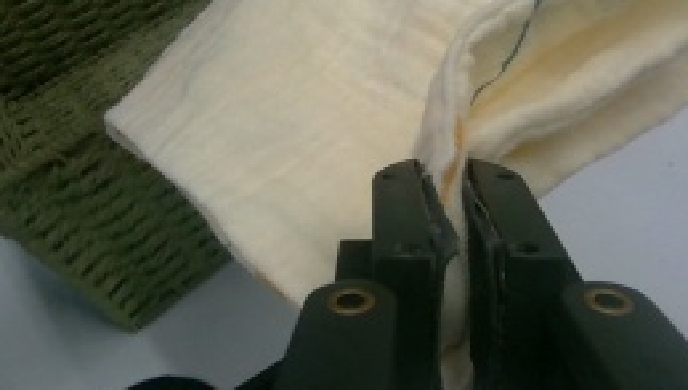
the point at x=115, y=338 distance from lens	12.2 in.
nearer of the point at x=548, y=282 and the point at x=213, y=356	The point at x=548, y=282.
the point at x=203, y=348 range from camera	11.5 in.
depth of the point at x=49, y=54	17.9 in.
